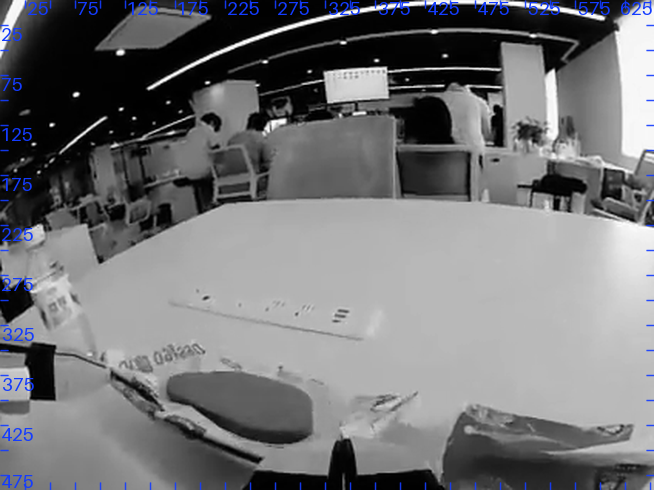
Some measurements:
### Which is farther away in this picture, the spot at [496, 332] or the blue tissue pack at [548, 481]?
The spot at [496, 332], by depth.

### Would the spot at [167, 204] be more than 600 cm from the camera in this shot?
no

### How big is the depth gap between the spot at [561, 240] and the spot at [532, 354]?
Just about 27.2 cm.

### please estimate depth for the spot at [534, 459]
11.1 cm, roughly.

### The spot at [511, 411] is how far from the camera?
It's 19.3 cm away.

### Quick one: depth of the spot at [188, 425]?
That's 15.3 cm.

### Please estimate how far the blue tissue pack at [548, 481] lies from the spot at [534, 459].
Close to 1.8 cm.

